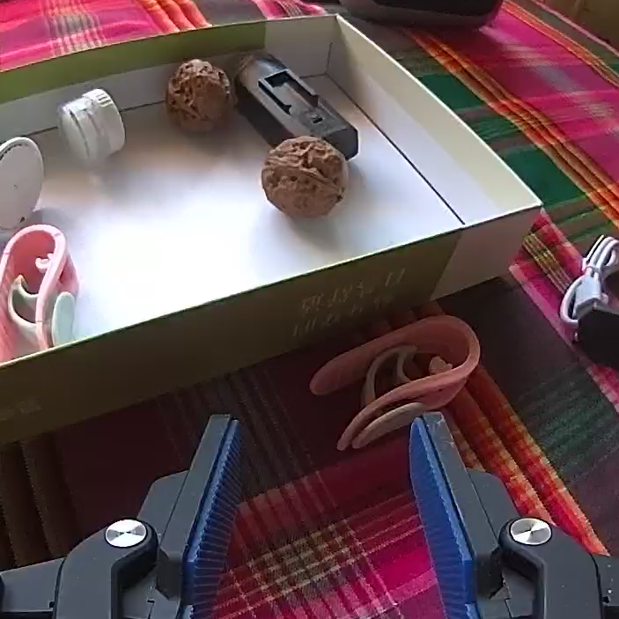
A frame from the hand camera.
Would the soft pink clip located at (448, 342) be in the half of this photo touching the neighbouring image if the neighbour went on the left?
No.

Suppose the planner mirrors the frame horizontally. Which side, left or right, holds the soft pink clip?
Left.

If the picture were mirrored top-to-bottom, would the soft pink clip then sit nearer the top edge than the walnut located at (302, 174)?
Yes.

